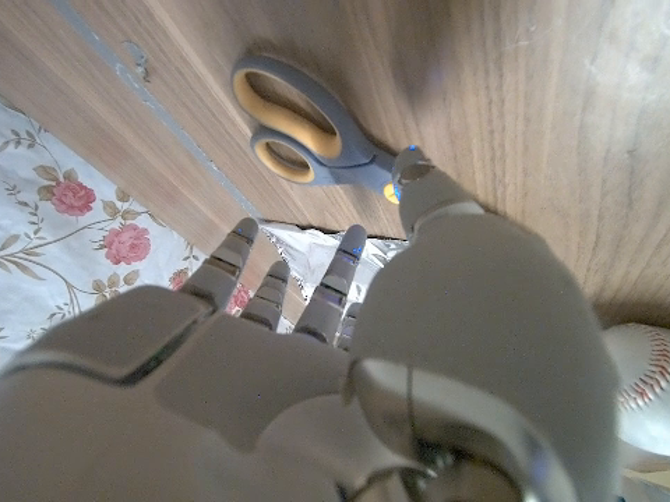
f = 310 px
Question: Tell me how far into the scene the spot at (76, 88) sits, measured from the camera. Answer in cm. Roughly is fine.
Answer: 27 centimeters

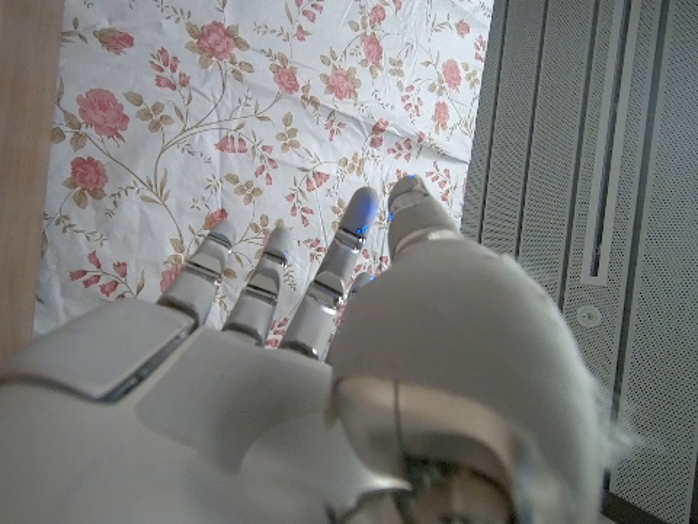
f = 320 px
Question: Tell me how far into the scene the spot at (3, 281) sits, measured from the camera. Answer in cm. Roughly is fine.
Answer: 33 centimeters

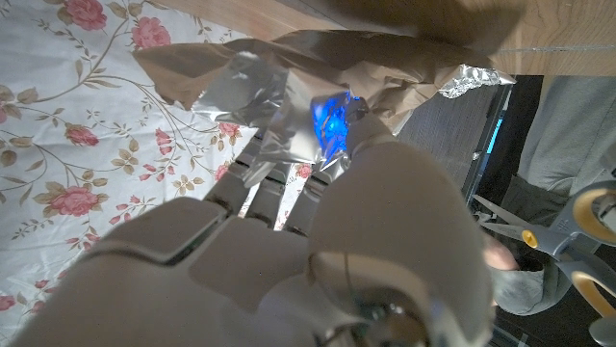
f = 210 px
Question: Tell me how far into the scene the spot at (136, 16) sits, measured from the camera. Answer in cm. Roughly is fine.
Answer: 40 centimeters

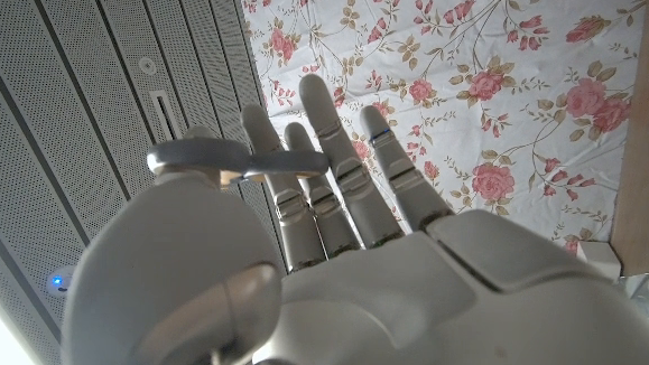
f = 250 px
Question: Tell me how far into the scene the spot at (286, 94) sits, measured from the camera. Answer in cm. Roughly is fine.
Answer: 83 centimeters

